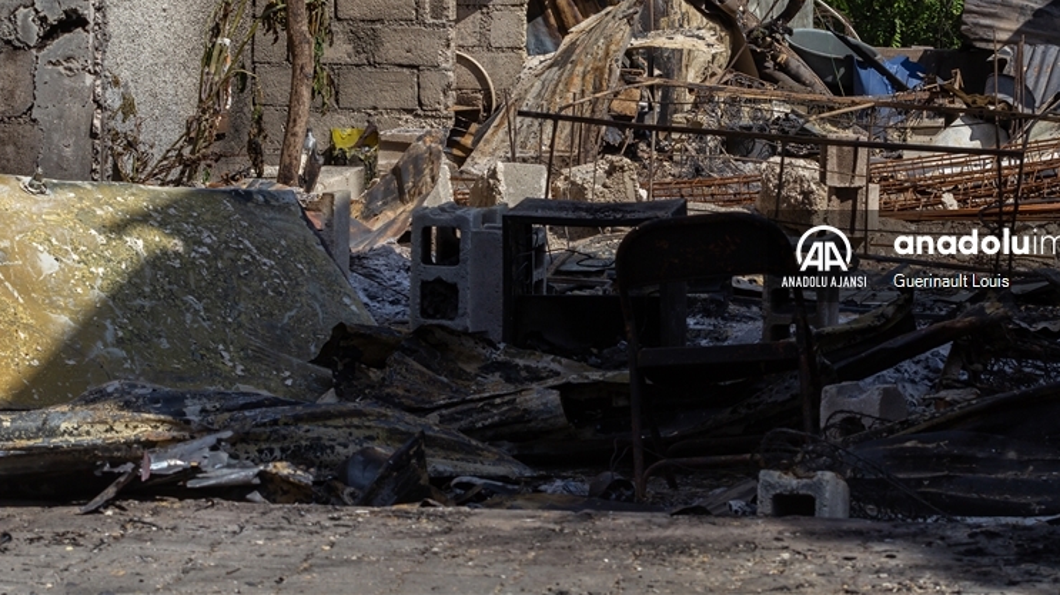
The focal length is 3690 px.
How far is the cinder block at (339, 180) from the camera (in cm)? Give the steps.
Edges: (316, 182), (365, 182)
Real size ≈ 26.8 cm
Apparent size = 365 - 316 = 49 px
Distance = focal length · real size / apparent size = 3690 · 26.8 / 49 = 2018.2 cm
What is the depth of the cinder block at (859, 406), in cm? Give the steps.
Edges: (820, 406), (907, 404)
Real size ≈ 25.5 cm
Apparent size = √((907 - 820)² + (406 - 404)²) = 87 px
Distance = focal length · real size / apparent size = 3690 · 25.5 / 87 = 1081.6 cm
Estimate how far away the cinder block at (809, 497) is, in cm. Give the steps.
Edges: (757, 491), (849, 495)
Real size ≈ 22.8 cm
Apparent size = √((849 - 757)² + (495 - 491)²) = 92 px
Distance = focal length · real size / apparent size = 3690 · 22.8 / 92 = 914.5 cm
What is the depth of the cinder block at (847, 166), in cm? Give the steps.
Edges: (819, 166), (868, 166)
Real size ≈ 25.2 cm
Apparent size = 868 - 819 = 49 px
Distance = focal length · real size / apparent size = 3690 · 25.2 / 49 = 1897.7 cm
